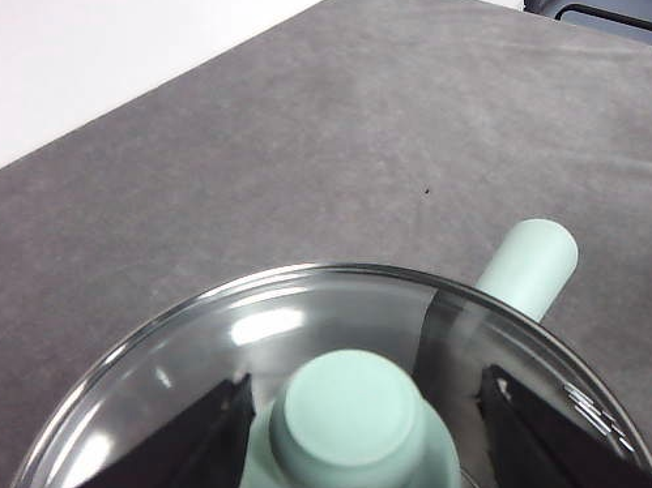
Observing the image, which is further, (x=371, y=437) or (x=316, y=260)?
(x=316, y=260)

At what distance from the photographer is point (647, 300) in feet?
1.24

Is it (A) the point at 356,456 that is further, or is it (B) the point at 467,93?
(B) the point at 467,93

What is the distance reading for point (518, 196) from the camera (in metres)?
0.46

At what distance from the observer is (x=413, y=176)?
475 millimetres

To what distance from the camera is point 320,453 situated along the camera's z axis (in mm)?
110

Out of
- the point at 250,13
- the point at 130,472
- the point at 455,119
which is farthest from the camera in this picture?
the point at 250,13

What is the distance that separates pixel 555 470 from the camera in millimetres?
81

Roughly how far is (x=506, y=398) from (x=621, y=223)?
1.254 feet

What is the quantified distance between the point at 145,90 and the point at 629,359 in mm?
467

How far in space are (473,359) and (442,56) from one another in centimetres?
50.0

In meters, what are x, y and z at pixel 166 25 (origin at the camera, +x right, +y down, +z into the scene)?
(-0.146, -0.202, 0.560)

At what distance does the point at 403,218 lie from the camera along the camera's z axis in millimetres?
439

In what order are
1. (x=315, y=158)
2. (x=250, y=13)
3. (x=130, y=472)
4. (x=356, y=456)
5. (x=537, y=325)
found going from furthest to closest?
1. (x=250, y=13)
2. (x=315, y=158)
3. (x=537, y=325)
4. (x=356, y=456)
5. (x=130, y=472)

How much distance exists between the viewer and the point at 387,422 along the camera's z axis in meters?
0.12

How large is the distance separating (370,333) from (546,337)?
0.188 feet

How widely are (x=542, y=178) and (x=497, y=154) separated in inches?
1.78

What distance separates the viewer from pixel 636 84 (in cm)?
58.0

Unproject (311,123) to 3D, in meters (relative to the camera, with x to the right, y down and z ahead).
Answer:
(-0.013, -0.108, 0.533)

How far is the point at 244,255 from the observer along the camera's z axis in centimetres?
41.3

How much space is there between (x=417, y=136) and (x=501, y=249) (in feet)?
0.92

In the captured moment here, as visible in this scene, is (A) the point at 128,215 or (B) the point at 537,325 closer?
(B) the point at 537,325

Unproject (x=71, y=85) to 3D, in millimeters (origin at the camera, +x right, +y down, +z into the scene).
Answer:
(-209, -131, 508)
